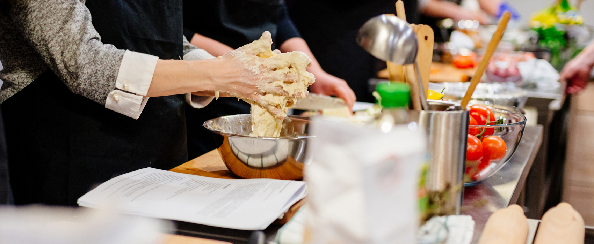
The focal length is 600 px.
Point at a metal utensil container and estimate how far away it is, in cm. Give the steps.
Pixel: (442, 152)
Edges: (435, 100), (450, 214)
Span in pixels = sqrt((450 - 435)^2 + (214 - 100)^2) = 115 px
Real span: about 16.9 cm
Depth = focal length * real span / span in pixels = 600 * 16.9 / 115 = 88.2 cm
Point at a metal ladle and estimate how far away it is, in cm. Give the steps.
Pixel: (392, 44)
Edges: (369, 19), (426, 109)
Span in pixels = sqrt((426 - 369)^2 + (109 - 19)^2) = 107 px
Real span: about 13.6 cm
Depth = focal length * real span / span in pixels = 600 * 13.6 / 107 = 76.3 cm
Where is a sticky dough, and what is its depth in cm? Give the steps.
Pixel: (276, 81)
Edges: (269, 32), (271, 135)
Span in pixels = sqrt((271 - 269)^2 + (135 - 32)^2) = 103 px
Real span: about 19.5 cm
Depth = focal length * real span / span in pixels = 600 * 19.5 / 103 = 113.6 cm
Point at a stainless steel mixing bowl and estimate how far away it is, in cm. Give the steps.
Pixel: (261, 149)
Edges: (203, 125), (305, 154)
Span in pixels = sqrt((305 - 203)^2 + (154 - 125)^2) = 106 px
Real span: about 20.1 cm
Depth = focal length * real span / span in pixels = 600 * 20.1 / 106 = 113.8 cm
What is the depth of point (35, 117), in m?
1.275
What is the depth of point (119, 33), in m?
1.284
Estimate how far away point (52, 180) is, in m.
1.289
